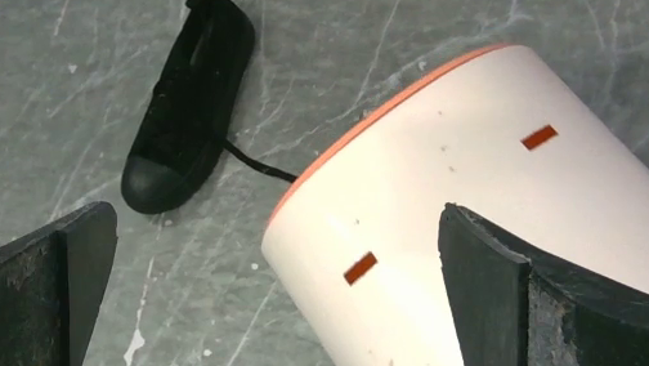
### Is a finger opening of 6cm wide enough for the black shoe? Reply YES or NO.
NO.

### Keeping the camera still, which direction would the black shoe have to move to be centred left-to-right in the image? Answer left or right.
Right.

